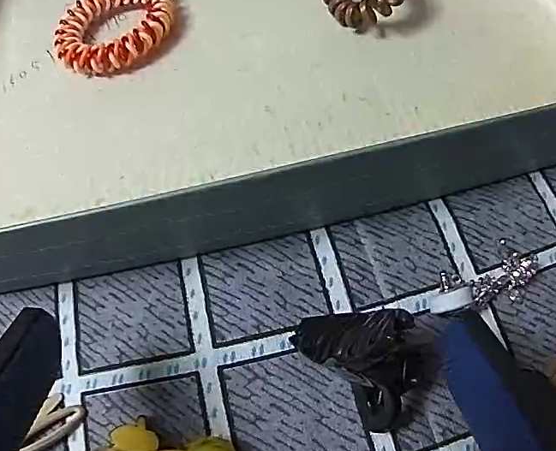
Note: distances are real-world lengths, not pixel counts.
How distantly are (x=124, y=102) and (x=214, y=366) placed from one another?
0.10 meters

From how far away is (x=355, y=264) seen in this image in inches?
6.01

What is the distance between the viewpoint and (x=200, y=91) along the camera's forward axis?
188 millimetres

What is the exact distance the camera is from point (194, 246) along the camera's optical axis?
0.491ft

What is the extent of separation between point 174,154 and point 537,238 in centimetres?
12.2

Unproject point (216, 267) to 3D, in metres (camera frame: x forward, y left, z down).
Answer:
(0.154, 0.018, 0.012)

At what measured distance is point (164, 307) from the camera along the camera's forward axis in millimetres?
148

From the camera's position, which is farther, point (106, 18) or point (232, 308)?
point (106, 18)

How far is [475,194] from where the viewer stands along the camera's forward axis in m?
0.16

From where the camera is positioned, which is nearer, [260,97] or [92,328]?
[92,328]

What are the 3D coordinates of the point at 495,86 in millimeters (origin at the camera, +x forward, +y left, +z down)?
(185, -84, -51)

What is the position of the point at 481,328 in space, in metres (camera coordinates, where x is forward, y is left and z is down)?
(0.100, -0.041, 0.021)

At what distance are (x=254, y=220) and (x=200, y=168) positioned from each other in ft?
0.12

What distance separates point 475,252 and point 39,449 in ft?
0.45

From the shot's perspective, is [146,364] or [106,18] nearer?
[146,364]

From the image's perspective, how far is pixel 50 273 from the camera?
0.14 m

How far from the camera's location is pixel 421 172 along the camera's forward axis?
0.14 metres

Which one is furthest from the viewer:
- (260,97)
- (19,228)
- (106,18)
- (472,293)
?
(106,18)

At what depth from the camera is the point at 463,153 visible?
0.466 feet

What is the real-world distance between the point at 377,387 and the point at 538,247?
7.1 centimetres

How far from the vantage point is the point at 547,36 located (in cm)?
20.1

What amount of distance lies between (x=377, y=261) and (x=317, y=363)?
3.5 centimetres

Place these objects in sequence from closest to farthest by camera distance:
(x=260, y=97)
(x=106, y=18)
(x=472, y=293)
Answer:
(x=472, y=293), (x=260, y=97), (x=106, y=18)
